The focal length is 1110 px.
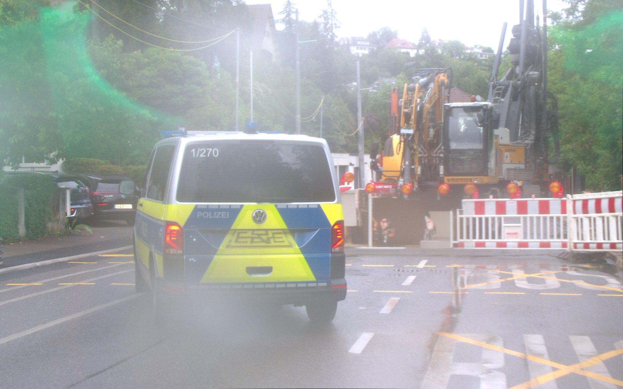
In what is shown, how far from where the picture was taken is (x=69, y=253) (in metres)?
21.4

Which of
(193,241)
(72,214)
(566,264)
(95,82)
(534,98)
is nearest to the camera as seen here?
(193,241)

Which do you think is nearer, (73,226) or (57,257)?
(57,257)

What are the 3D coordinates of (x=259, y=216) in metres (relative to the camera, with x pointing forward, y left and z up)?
(10.09, 0.45, -0.24)

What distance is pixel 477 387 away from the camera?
26.9 feet

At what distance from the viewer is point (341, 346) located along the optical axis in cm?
1013

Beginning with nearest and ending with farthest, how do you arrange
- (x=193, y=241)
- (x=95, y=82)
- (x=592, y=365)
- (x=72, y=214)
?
(x=592, y=365), (x=193, y=241), (x=95, y=82), (x=72, y=214)

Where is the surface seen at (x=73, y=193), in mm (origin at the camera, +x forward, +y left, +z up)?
(26122, 5552, -61)

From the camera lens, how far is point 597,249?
18969 mm

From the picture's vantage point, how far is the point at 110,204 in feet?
98.6

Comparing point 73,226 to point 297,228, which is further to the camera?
point 73,226

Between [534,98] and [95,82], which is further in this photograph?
[534,98]

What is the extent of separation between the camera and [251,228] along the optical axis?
10085 millimetres

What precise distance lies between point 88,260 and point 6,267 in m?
2.25

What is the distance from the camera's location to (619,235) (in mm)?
18259

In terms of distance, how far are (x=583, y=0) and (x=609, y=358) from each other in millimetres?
38657

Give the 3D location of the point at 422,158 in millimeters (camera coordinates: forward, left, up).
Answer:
(23125, -2349, 666)

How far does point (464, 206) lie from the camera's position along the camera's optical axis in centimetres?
2441

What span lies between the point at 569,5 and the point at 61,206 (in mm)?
29762

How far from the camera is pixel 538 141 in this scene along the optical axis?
4845cm

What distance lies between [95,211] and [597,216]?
47.2 ft

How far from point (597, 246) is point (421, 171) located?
5.07 meters

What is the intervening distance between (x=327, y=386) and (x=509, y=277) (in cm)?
856
